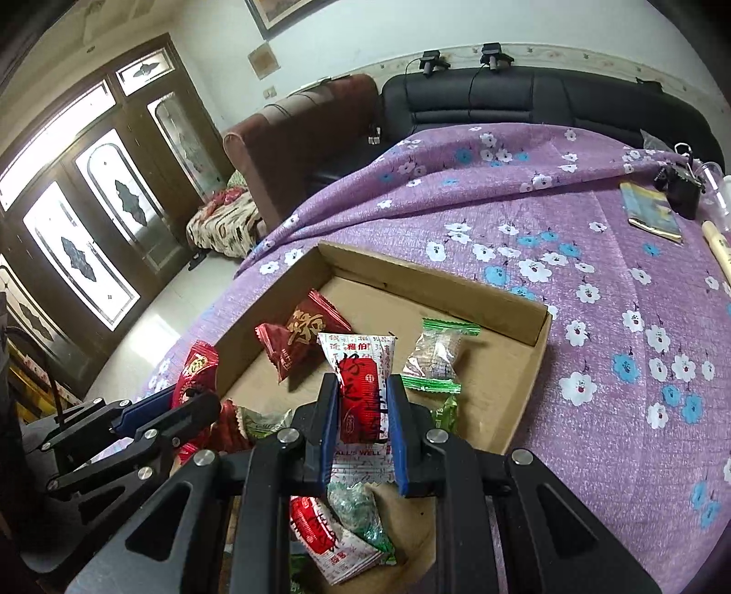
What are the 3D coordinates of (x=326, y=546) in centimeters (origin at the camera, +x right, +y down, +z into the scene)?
(-1.7, 11.6, 10.1)

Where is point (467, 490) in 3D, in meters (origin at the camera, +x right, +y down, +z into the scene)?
(0.026, 0.044, 0.055)

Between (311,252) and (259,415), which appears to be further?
(311,252)

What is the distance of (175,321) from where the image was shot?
1.870 m

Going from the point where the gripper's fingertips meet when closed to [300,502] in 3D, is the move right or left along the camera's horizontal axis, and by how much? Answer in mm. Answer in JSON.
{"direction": "left", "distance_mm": 34}

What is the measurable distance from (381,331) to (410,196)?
0.574ft

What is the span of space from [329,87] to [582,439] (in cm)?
162.1

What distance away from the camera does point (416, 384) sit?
0.157 metres

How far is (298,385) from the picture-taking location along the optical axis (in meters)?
0.199

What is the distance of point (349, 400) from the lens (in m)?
0.114

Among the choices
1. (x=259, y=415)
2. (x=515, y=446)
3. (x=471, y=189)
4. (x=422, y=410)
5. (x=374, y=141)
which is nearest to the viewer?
(x=422, y=410)

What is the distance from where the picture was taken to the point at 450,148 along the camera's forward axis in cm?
32.3

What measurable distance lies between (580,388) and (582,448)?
0.127 feet

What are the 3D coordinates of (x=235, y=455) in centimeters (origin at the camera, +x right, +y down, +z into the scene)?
(-3.9, 4.5, 7.3)

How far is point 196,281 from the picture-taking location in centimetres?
215.4

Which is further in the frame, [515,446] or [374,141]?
[374,141]

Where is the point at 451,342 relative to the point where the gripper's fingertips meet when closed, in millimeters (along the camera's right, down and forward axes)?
(51, -17, 28)

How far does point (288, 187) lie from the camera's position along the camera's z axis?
1201 millimetres

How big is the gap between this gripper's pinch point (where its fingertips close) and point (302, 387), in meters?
0.084

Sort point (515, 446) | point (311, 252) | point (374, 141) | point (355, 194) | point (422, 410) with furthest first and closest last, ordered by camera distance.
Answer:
point (374, 141), point (355, 194), point (311, 252), point (515, 446), point (422, 410)

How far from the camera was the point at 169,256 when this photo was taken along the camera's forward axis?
242.4 centimetres

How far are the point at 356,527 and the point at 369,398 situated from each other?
7.2 cm

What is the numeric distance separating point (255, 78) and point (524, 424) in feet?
9.038

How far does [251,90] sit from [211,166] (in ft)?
3.397

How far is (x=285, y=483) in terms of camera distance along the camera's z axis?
0.206 feet

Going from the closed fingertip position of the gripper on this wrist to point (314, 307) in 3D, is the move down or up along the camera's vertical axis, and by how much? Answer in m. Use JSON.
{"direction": "up", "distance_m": 0.038}

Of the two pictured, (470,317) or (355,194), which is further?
(355,194)
